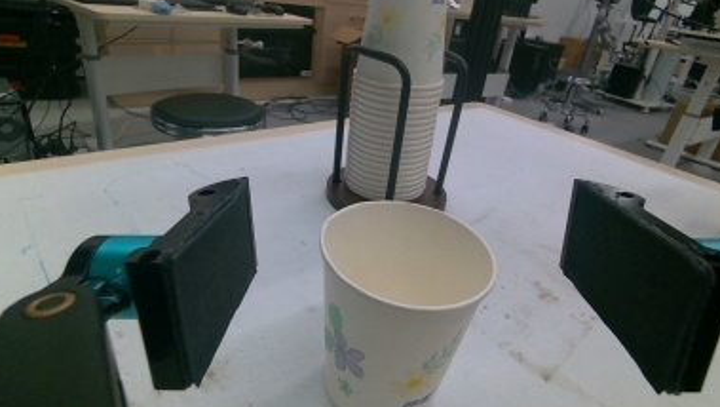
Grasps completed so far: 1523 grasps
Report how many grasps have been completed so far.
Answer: 1523 grasps
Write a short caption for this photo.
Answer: Gripper poised around a paper cup
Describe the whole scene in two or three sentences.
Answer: A paper cup with a floral print stands on a white tabletop between two black gripper jaws. Behind it, a stack of similar cups sits in a holder with dark upright bars. The background shows a cluttered room with desks, a round black stool and cables on the floor.
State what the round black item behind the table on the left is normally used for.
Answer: Sitting on
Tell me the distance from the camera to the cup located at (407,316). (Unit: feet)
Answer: 0.4
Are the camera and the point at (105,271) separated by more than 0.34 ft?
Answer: nope
